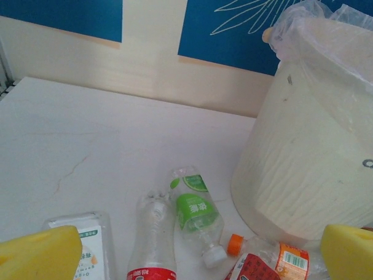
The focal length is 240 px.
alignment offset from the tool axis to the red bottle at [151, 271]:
Left: 5.6 centimetres; down: 18.3 centimetres
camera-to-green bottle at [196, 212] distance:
35.6 centimetres
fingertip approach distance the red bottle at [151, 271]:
12.3 centimetres
